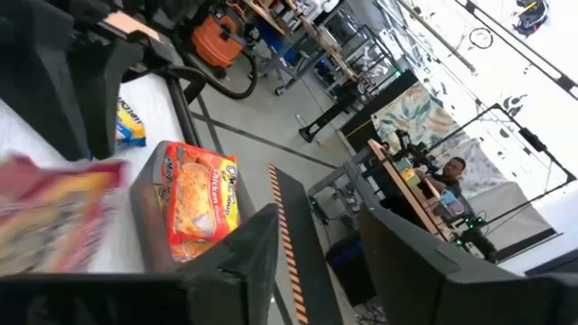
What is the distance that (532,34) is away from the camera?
344.4 centimetres

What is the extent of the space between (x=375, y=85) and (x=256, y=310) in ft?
17.281

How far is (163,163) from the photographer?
36.7 centimetres

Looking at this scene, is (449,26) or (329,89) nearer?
(449,26)

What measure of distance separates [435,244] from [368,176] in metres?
2.920

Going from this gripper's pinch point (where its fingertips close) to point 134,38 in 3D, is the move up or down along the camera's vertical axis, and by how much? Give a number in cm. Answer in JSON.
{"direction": "up", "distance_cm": 11.8}

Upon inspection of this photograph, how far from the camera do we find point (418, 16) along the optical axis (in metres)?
4.665

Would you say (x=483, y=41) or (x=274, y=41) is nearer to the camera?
(x=274, y=41)

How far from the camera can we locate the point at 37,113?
15.3cm

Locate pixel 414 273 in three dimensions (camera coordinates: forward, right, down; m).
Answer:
(0.068, 0.029, 0.026)

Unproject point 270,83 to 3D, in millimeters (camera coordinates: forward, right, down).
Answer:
(4194, -293, -1157)

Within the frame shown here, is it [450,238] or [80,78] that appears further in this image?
[450,238]

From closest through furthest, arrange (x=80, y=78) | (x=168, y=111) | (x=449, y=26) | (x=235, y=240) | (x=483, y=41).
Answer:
(x=235, y=240) < (x=80, y=78) < (x=168, y=111) < (x=483, y=41) < (x=449, y=26)

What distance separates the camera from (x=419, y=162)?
2.822 metres

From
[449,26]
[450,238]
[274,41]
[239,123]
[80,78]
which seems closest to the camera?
[80,78]

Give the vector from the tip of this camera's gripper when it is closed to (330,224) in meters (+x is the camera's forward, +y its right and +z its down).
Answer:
(2.706, 0.376, 0.564)

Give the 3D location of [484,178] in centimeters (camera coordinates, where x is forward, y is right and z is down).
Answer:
(374.5, 250.8, 18.6)

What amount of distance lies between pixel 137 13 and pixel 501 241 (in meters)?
4.646

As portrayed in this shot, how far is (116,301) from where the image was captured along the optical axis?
0.035 m

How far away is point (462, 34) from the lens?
4.234m

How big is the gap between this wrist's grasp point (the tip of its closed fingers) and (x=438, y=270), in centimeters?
5.4

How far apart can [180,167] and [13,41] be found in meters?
0.234

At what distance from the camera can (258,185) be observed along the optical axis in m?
2.383

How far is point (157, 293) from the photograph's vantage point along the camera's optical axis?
3.5cm

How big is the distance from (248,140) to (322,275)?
4.393ft

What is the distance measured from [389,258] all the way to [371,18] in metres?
5.784

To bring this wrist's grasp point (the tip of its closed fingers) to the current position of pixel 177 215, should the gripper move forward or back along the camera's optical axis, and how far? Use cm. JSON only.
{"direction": "forward", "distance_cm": 22.8}
